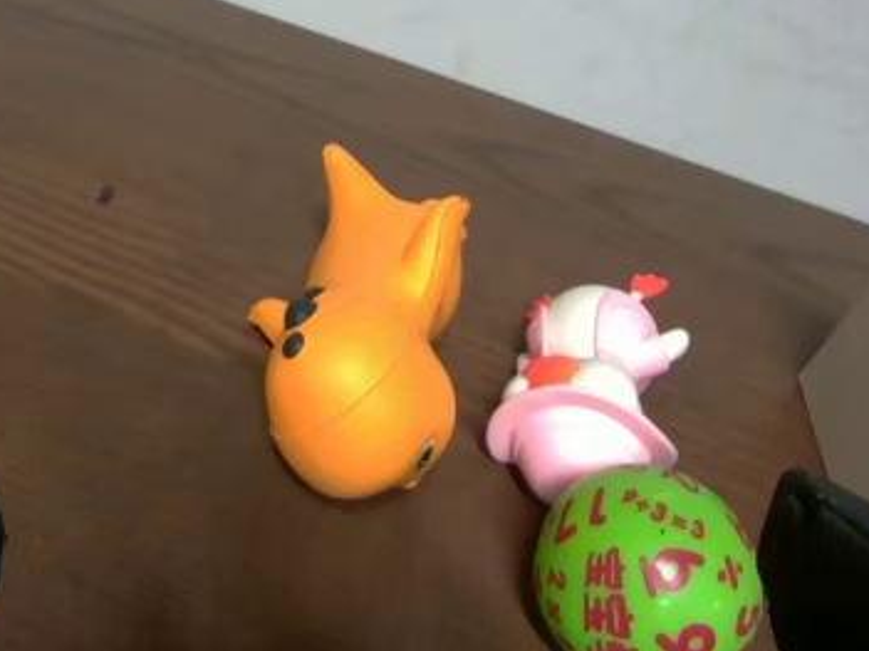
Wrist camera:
**Question:** Give me the side offset to the green ball, measured from the fingertips. Measure in millimeters.
**Answer:** 77 mm to the right

**Question:** How far is the orange toy animal from where the picture was taken in millimeters?
**Answer:** 253 mm

**Question:** From the wrist camera's point of view, how high or low is the green ball relative to the gripper's aim in millimeters?
**Answer:** 109 mm down

**Question:** Would the tool's pointing direction hit within 40 mm of the orange toy animal?
**Answer:** Nope

